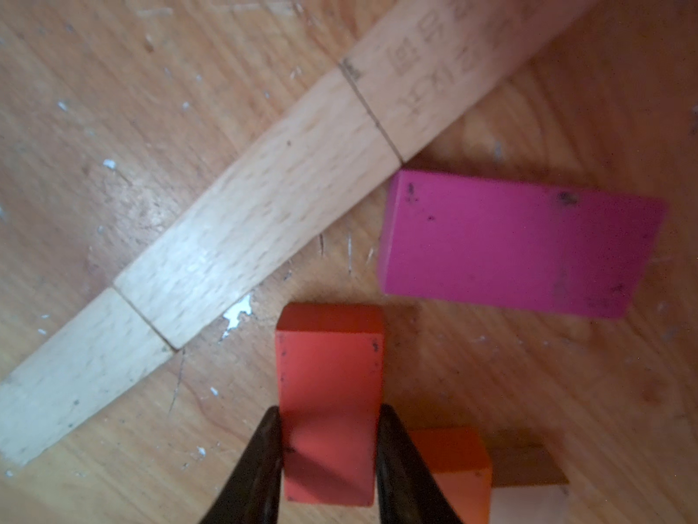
Input: Would you agree or disagree that, from the camera's view, the magenta block at <518, 240> is not on the gripper's right?
Output: Disagree
Input: Counting the magenta block at <518, 240> and the red block at <327, 363>, how many lie further left in the image than the red block at <327, 363>: none or one?
Output: None
Input: If the red block at <327, 363> and the orange block at <450, 462> exchange spots in this image, where does the orange block at <450, 462> sit relative to the red block at <327, 363>, left or right?
Output: Left
